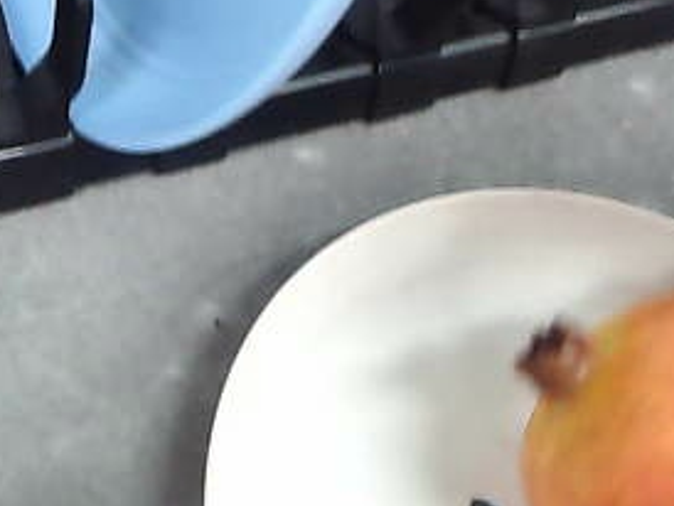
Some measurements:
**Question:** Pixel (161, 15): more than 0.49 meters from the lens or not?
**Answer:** no

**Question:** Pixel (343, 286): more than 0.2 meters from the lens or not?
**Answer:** yes

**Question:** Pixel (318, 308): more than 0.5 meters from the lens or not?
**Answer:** no

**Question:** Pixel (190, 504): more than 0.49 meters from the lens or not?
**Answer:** no

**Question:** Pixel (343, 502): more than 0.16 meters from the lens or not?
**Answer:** yes

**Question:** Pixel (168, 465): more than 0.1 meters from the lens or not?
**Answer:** yes

